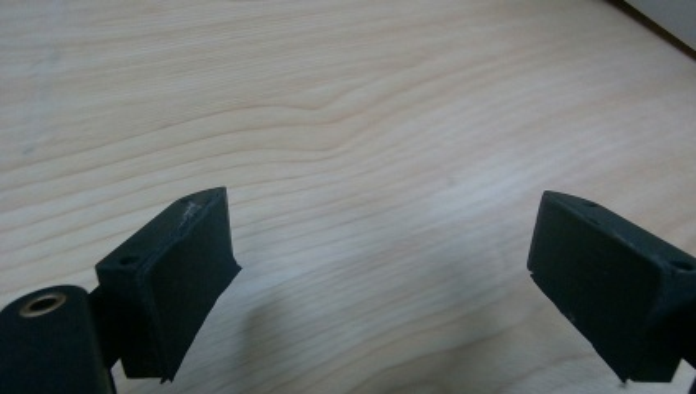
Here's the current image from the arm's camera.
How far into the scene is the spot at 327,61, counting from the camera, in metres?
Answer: Looks like 0.176 m.
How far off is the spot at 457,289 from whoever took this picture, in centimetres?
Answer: The spot at 457,289 sits about 11.2 cm away.
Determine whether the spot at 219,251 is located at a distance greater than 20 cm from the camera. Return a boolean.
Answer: False
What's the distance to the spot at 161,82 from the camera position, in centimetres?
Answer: Somewhere near 16.8 cm.
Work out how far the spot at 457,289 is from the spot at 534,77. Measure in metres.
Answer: ~0.118 m
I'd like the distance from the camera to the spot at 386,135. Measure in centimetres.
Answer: I'd say 14.8 cm.
